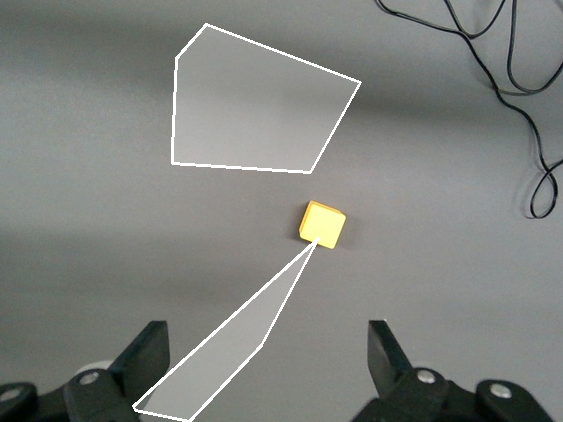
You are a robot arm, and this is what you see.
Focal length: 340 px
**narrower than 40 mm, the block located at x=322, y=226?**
No.

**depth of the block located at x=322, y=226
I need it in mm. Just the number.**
466

